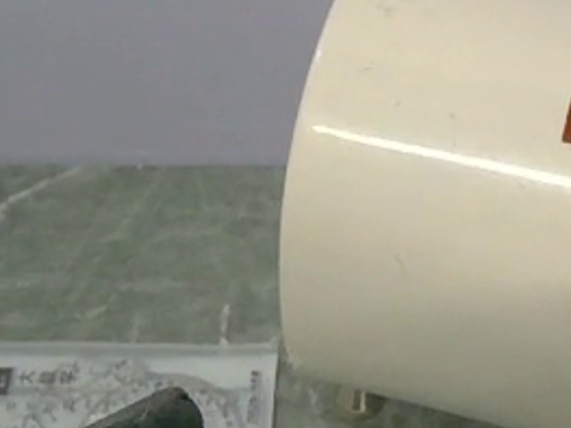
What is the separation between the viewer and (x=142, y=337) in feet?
1.92

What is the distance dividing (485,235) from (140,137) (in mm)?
356

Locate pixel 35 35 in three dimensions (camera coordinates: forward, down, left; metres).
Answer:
(0.620, -0.104, 0.143)

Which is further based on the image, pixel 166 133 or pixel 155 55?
pixel 166 133

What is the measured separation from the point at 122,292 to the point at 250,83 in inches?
6.12

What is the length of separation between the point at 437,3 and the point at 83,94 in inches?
12.59

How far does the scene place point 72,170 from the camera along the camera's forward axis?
67.7cm

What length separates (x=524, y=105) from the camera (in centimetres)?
36.3

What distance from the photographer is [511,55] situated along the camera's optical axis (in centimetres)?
37.4

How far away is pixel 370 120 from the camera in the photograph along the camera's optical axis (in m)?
0.38

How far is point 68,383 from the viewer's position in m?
0.56

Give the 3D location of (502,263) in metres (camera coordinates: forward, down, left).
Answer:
(0.367, 0.019, -0.086)

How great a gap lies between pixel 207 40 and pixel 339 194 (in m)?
0.26

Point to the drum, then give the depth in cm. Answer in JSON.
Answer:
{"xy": [504, 240], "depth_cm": 36.3}

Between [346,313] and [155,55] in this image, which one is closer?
[346,313]

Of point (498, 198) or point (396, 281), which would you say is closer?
point (498, 198)

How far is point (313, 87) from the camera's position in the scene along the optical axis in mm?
383

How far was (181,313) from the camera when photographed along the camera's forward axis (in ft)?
1.96
